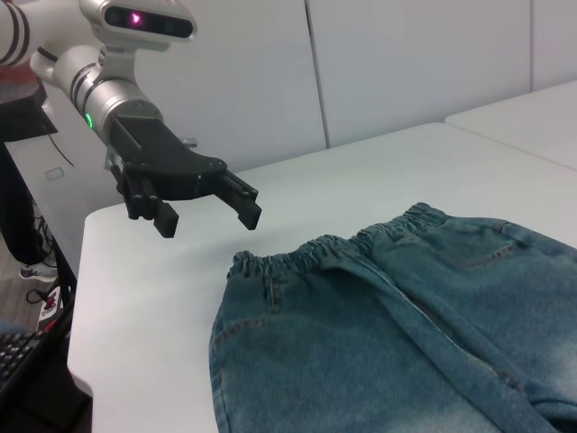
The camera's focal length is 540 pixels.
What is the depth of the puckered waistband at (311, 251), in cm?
59.0
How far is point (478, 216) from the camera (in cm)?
60.2
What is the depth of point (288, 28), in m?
0.832
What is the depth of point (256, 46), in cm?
83.0
